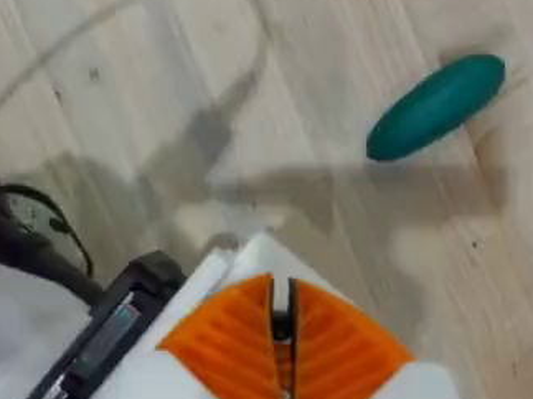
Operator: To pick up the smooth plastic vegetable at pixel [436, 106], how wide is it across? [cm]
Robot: Approximately 3 centimetres
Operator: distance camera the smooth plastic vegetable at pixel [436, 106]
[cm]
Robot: Approximately 34 centimetres
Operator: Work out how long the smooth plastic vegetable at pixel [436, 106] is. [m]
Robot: Approximately 0.09 metres
